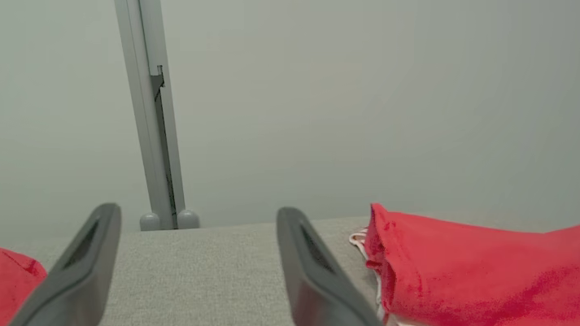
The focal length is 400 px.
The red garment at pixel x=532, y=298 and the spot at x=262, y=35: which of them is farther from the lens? spot at x=262, y=35
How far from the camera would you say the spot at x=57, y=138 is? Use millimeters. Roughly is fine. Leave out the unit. 626
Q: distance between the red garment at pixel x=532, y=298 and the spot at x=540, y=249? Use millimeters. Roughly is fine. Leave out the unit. 58
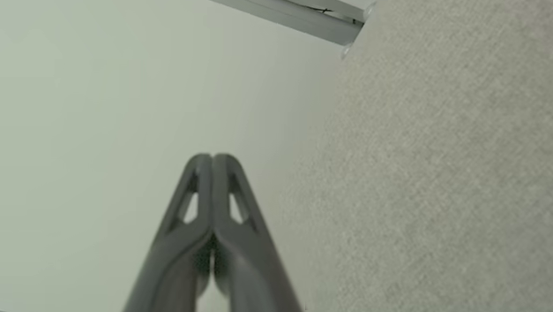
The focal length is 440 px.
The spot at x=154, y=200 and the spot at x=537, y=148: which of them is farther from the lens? spot at x=154, y=200
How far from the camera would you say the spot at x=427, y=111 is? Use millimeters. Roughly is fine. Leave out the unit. 256
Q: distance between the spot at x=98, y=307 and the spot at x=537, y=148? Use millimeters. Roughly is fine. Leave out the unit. 1158
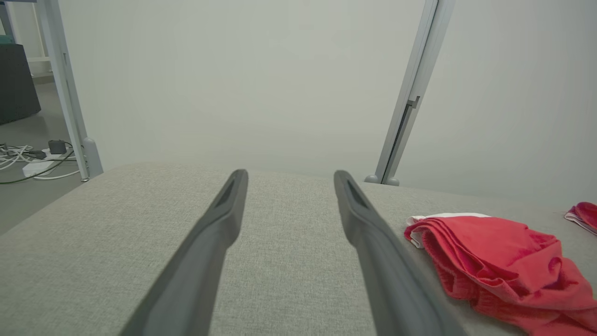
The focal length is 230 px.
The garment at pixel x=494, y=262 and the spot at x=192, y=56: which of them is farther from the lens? spot at x=192, y=56
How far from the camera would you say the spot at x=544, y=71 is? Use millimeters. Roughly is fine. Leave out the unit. 594
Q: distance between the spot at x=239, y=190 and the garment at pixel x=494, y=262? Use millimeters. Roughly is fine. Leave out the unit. 254
